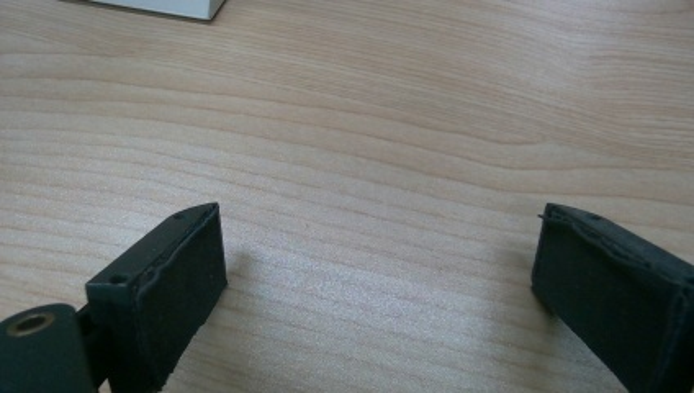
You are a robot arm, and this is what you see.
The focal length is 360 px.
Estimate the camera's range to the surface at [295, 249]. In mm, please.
104 mm
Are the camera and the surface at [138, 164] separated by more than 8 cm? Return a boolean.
true
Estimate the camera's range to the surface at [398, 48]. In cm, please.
14.1 cm
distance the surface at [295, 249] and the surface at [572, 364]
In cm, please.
7.9 cm
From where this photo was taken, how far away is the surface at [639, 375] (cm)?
6.0 cm
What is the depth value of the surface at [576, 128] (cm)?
12.3 cm
